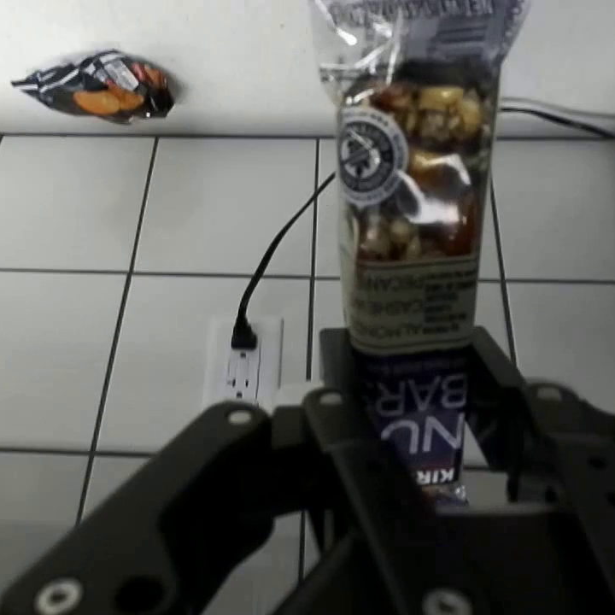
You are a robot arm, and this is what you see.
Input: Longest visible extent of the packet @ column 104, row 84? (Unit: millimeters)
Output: 151
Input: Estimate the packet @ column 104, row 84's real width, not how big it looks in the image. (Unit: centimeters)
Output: 6.9
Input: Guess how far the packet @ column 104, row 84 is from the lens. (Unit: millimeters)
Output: 659
